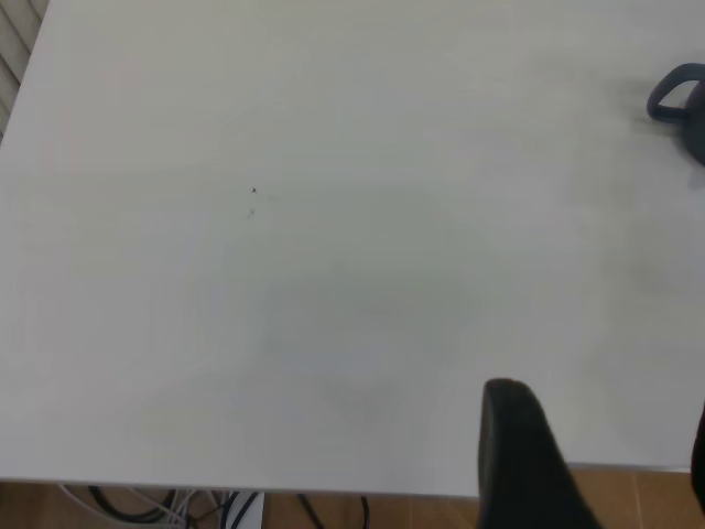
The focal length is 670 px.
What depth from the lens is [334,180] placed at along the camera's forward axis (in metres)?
0.573

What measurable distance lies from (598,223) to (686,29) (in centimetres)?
23.7

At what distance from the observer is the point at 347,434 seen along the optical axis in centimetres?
47.8

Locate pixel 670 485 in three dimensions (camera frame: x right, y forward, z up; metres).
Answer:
(0.702, 1.543, -0.483)

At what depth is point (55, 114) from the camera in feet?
1.998

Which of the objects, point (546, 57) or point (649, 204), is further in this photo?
point (546, 57)

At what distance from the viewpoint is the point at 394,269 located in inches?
21.04

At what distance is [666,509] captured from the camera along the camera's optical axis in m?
1.520

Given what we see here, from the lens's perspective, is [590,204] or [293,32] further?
[293,32]

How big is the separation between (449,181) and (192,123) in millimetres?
233

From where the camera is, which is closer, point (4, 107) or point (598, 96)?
point (598, 96)

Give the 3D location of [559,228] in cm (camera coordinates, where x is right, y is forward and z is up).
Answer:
(16.1, 54.8, 3.6)

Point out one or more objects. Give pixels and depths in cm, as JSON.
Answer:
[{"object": "cup", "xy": [683, 105], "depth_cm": 59.4}]

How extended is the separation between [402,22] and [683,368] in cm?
39.6

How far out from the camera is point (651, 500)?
1530mm

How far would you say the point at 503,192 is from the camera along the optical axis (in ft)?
1.850

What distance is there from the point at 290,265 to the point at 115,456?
0.617 feet

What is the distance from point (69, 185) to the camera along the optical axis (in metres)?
0.575
